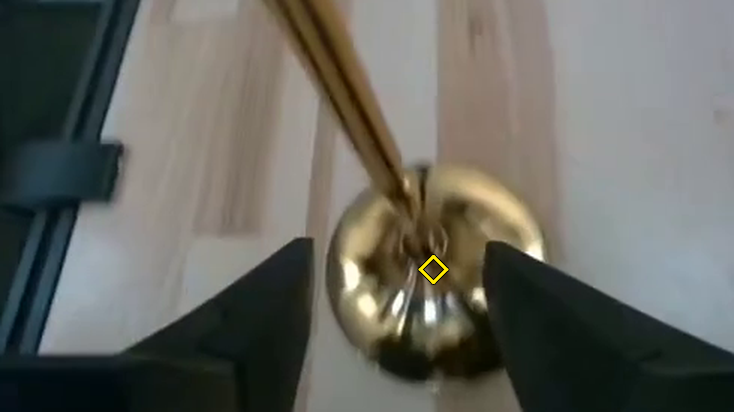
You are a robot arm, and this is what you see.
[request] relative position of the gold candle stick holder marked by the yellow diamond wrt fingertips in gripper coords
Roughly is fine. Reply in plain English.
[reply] The TCP reaches the gold candle stick holder marked by the yellow diamond after a tool-frame translation of 9 mm right, 10 mm down and 13 mm forward.
